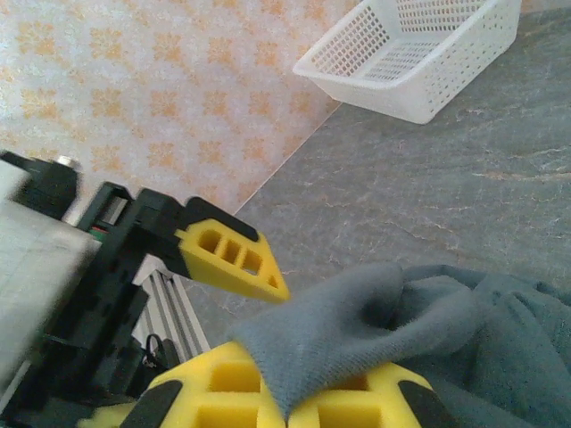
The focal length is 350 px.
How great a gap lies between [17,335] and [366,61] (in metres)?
0.77

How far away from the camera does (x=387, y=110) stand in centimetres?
54.8

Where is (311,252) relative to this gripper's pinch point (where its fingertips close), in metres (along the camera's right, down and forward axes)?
(0.031, 0.023, 0.391)

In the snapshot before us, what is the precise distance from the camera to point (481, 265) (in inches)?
13.17

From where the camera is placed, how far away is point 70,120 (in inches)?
22.40

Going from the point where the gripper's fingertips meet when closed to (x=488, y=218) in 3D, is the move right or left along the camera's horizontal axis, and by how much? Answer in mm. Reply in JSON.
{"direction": "right", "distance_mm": 208}

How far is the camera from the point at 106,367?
5.44 inches

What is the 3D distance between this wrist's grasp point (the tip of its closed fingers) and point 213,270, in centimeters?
7.9

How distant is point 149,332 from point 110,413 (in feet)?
1.70

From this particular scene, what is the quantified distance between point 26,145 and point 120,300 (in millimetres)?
549

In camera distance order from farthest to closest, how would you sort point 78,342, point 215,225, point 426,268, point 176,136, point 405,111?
point 176,136
point 405,111
point 426,268
point 215,225
point 78,342

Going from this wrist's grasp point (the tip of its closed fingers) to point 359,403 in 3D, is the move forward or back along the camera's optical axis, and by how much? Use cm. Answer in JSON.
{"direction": "back", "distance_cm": 3.5}

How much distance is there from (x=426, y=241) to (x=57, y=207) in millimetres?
365

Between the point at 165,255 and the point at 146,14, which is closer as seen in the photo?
the point at 165,255

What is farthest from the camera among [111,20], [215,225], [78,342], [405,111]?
[111,20]

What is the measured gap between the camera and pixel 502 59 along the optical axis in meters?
0.51

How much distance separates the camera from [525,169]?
0.37m

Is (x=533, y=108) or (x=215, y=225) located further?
(x=533, y=108)

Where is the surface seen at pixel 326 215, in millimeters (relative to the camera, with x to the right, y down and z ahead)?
(54, 6, 515)

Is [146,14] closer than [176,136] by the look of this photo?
Yes

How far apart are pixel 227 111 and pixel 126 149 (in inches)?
7.97

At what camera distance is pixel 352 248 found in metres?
0.44

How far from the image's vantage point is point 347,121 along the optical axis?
0.65m

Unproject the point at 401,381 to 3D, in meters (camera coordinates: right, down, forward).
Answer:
(0.021, 0.031, 0.063)

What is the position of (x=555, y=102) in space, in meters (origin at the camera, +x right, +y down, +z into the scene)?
(0.310, -0.126, 0.403)

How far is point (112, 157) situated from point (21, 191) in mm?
587

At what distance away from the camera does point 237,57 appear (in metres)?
0.66
